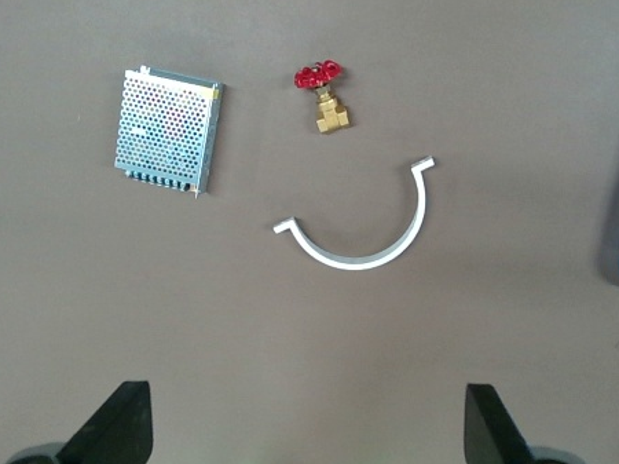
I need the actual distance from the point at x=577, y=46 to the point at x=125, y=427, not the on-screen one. Approximately 59.1 cm.
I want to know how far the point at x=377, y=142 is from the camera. I'd say 60.7 cm.
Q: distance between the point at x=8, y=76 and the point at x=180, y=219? Straight line: 26.0 cm.
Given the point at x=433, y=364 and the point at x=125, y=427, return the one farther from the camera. The farther one is the point at x=433, y=364.
